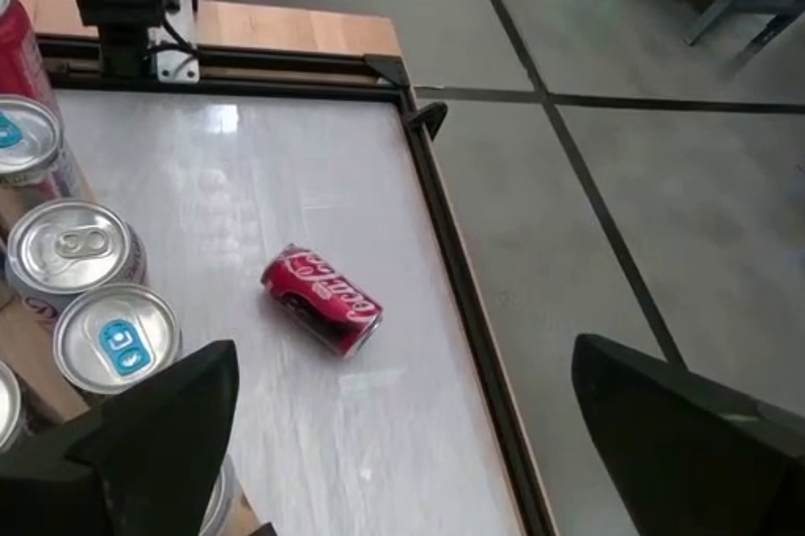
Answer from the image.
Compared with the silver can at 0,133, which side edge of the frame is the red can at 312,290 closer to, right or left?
right
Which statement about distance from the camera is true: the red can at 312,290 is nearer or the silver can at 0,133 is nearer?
the silver can is nearer
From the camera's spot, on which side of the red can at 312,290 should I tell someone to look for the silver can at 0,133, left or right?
left
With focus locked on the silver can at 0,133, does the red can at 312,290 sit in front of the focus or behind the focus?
behind the focus
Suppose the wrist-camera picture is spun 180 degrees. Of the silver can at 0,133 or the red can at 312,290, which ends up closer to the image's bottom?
the silver can
